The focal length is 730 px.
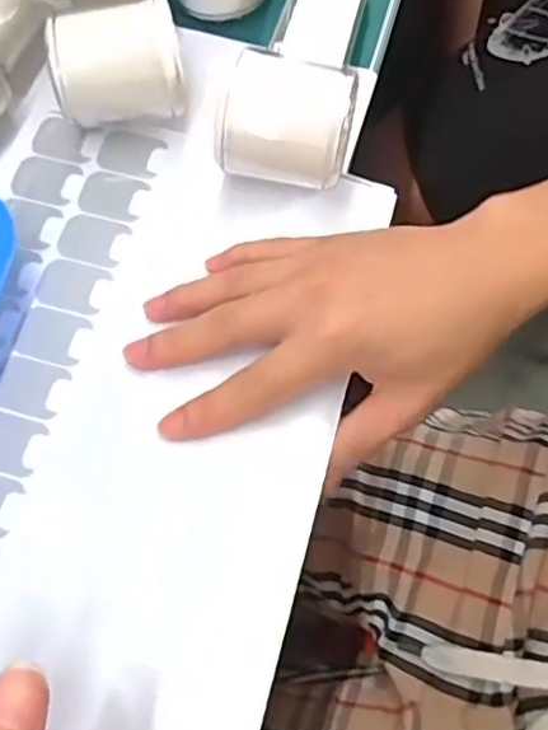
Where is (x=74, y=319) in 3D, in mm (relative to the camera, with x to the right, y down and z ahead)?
(-93, -21, 338)

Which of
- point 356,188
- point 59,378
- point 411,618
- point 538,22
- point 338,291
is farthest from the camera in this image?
point 538,22

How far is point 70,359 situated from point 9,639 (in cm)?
11.7

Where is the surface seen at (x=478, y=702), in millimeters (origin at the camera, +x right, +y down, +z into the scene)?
(112, 185, 416)

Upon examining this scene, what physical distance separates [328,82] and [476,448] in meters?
0.266

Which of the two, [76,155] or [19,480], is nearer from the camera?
[19,480]

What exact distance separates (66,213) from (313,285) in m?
0.139

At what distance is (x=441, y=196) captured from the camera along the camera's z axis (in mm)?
622

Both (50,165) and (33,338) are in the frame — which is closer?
(33,338)

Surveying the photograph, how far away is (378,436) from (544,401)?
89.6 cm

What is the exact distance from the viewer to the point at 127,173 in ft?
1.198

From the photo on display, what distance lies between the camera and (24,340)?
33.4cm

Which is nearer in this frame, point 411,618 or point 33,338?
point 33,338

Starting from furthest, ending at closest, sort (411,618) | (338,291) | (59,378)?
(411,618) → (59,378) → (338,291)

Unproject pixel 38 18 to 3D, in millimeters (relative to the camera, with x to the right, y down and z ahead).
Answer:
(-118, -173, 353)

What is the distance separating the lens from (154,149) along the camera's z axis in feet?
1.216

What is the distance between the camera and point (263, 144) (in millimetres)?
331

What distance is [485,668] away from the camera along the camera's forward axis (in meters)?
0.413

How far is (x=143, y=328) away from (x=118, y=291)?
24mm

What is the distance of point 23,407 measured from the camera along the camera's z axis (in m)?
0.322

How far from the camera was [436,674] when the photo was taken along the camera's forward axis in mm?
438

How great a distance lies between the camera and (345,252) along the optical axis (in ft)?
1.019
